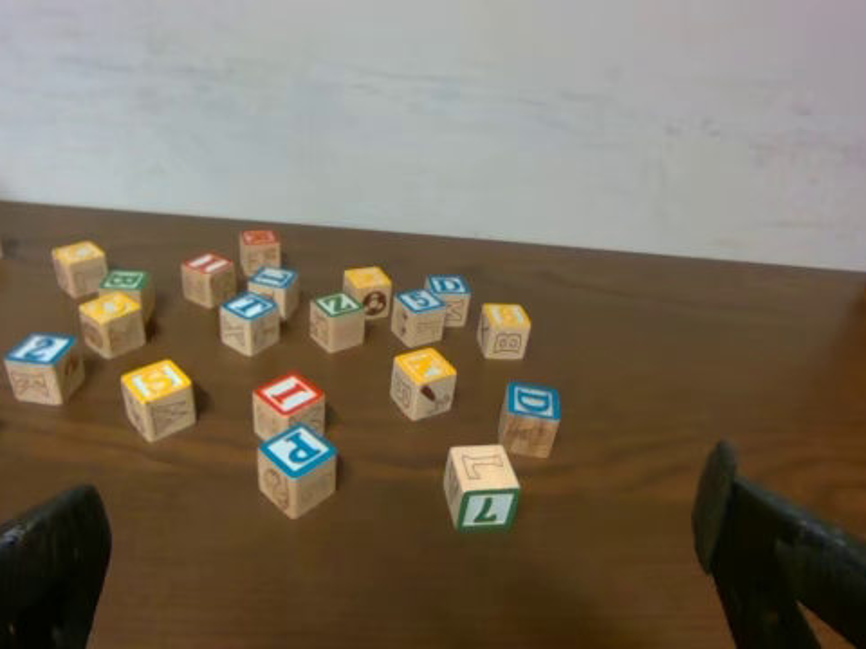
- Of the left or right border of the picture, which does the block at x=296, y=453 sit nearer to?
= left
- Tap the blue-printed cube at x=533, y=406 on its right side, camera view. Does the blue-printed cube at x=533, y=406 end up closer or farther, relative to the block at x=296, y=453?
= closer
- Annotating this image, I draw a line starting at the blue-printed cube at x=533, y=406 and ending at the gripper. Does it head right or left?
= left
